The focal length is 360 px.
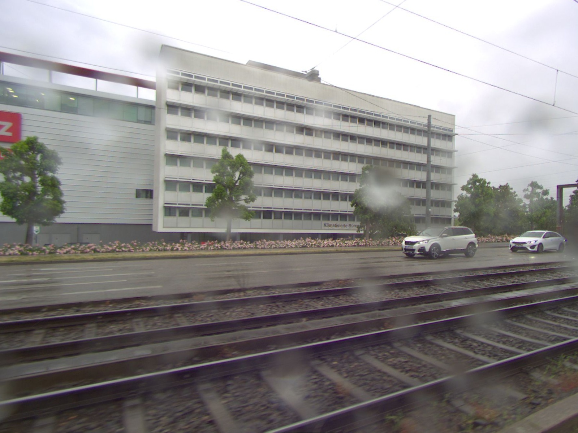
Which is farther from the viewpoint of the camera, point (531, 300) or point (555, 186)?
point (555, 186)

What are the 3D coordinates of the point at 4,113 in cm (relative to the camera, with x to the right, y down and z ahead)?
(-4250, -1484, 5583)

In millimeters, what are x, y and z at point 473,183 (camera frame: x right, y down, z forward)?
(18266, -3122, 34254)

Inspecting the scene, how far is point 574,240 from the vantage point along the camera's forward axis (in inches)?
1058

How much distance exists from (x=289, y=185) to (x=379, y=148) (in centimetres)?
2041

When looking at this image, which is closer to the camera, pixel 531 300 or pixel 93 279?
pixel 531 300

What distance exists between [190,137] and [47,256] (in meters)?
36.8

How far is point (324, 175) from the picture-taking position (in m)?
61.1

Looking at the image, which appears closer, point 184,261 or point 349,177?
point 184,261

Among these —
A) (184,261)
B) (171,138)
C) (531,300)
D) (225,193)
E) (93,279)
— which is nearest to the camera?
(531,300)

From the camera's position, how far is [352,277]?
9.61m

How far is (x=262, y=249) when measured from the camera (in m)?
20.8

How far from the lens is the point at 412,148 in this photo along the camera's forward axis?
6993cm

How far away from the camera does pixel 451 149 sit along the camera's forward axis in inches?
2958

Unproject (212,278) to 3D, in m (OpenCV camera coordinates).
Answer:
(-2.11, 1.65, 9.94)

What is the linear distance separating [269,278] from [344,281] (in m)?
2.31

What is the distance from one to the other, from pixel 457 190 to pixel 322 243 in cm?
1694

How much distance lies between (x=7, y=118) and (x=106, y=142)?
1308 centimetres

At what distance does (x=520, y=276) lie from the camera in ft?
34.5

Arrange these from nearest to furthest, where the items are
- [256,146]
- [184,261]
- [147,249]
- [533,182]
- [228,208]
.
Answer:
1. [184,261]
2. [147,249]
3. [228,208]
4. [533,182]
5. [256,146]

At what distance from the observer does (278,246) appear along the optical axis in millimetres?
21641

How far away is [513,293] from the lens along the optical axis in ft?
24.3

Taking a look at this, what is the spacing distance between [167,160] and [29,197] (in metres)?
29.4
